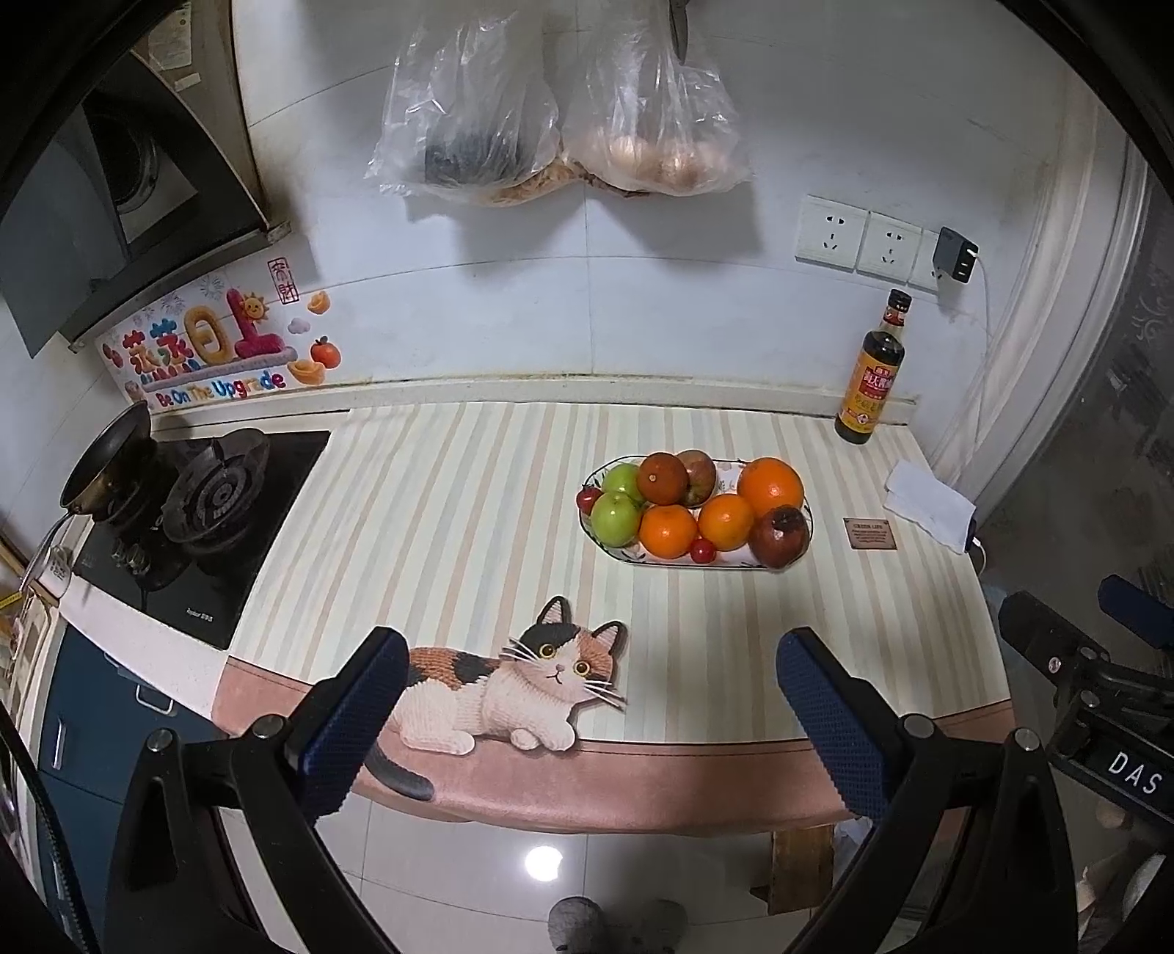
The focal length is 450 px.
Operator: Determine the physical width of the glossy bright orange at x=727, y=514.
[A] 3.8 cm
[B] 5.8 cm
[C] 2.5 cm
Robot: [B]
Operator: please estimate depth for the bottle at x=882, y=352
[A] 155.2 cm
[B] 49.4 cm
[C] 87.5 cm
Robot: [B]
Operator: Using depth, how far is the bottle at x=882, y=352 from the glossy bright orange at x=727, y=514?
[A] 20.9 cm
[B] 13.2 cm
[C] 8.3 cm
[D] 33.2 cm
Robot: [D]
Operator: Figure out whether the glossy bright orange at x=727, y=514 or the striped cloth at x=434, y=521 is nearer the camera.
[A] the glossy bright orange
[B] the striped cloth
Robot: [A]
